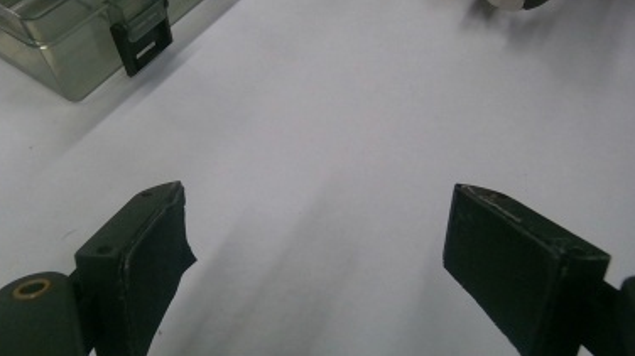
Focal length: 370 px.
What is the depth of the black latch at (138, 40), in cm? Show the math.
Real size: about 2.5 cm
Edge pixels: (118, 53), (167, 23)
Size in pixels = sqrt((167 - 118)^2 + (53 - 23)^2) = 57 px
Depth = focal length * real size / size in pixels = 370 * 2.5 / 57 = 16.2 cm
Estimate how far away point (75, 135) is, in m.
0.147
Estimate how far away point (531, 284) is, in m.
0.067
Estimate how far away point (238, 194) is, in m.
0.145
